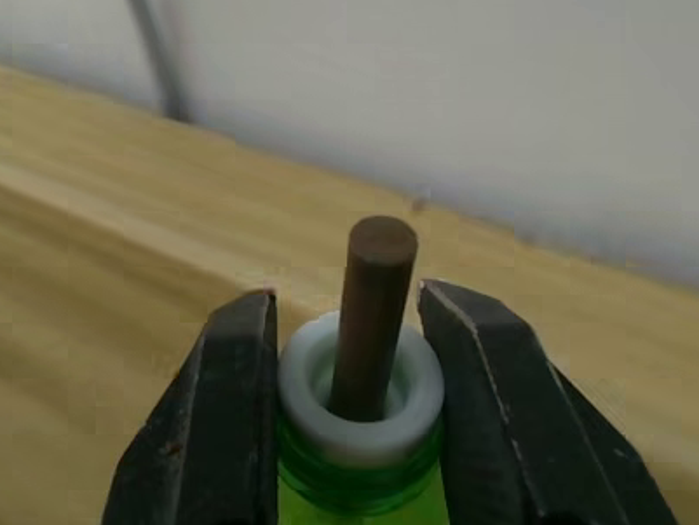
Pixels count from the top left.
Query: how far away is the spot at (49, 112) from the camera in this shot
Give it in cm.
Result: About 24.5 cm from the camera.
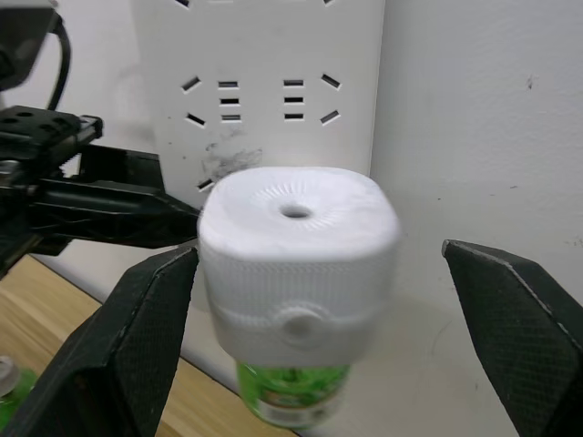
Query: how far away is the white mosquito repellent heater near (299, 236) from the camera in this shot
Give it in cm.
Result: About 8.9 cm from the camera.
